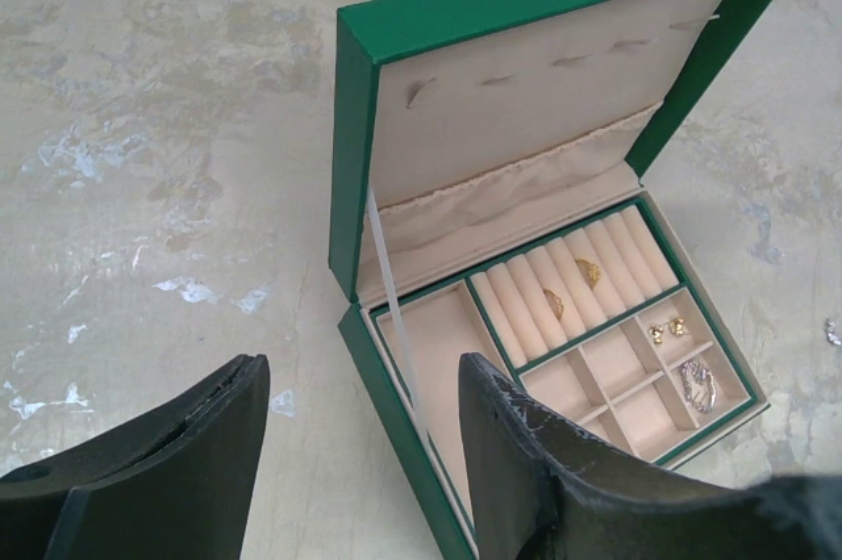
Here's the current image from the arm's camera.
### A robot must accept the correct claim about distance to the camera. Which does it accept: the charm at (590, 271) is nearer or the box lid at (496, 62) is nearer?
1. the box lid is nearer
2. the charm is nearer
1

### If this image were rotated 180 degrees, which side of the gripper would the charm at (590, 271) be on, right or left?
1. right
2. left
2

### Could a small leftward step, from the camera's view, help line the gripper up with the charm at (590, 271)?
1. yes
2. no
2

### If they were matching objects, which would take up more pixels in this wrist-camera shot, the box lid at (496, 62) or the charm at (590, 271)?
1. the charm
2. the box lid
2

